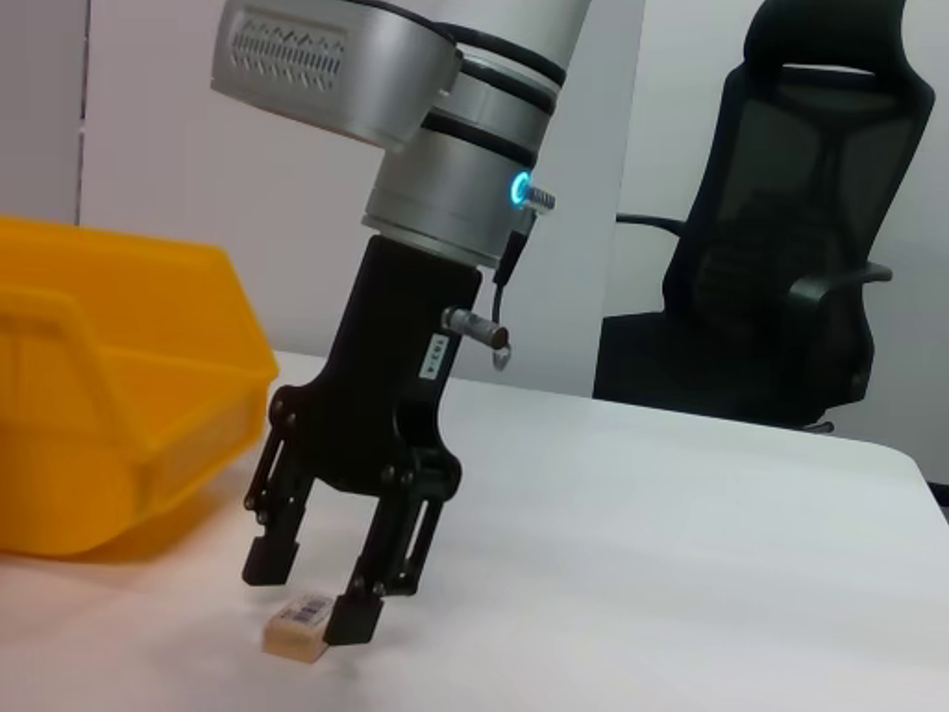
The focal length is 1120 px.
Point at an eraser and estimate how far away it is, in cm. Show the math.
Pixel: (298, 631)
Endpoints: (291, 658), (302, 596)
Apparent span = √((302 - 291)² + (658 - 596)²) = 63 px
Real span ≈ 2.4 cm
Depth = focal length · real span / apparent span = 1120 · 2.4 / 63 = 42.7 cm
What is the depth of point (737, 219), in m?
2.35
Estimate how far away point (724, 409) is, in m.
1.92
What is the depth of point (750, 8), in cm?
255.2
